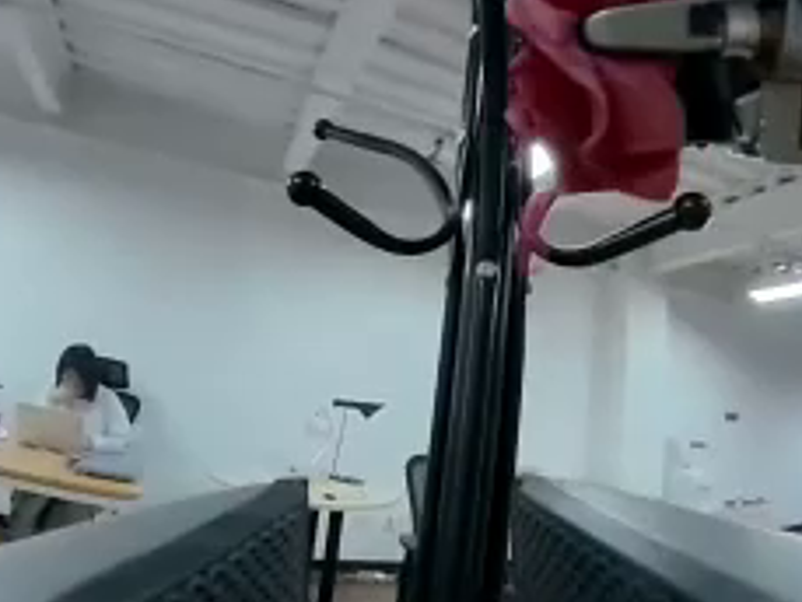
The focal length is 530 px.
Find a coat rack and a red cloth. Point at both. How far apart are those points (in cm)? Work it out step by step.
Coat rack: pixel (485, 288), depth ≈ 30.8 cm
Red cloth: pixel (611, 113), depth ≈ 29.6 cm
Offset in the image plane ≈ 12.7 cm
Depth offset = 30.8 − 29.6 = 1.2 cm
Total distance = √(offset in the image plane² + depth offset²) = √(12.7² + 1.2²) = 12.8 cm
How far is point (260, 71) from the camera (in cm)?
291.4
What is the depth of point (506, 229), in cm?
31.7
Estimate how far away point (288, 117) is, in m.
3.462
